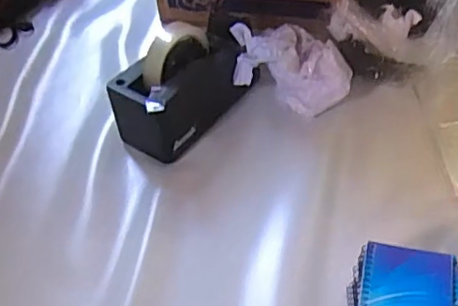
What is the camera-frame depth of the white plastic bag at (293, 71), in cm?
69.1
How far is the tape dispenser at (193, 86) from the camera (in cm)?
66.3
